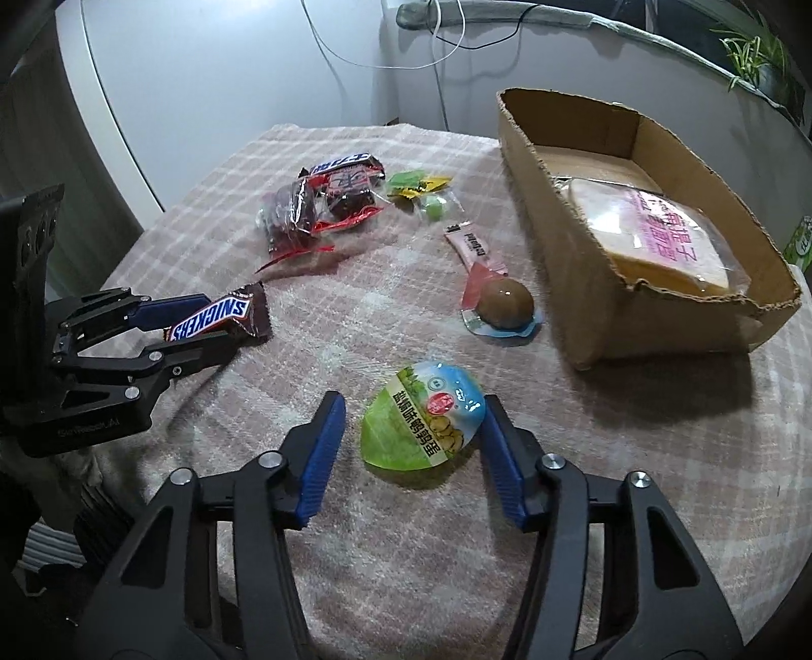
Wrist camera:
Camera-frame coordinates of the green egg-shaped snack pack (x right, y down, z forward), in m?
(0.007, 0.033, 0.109)

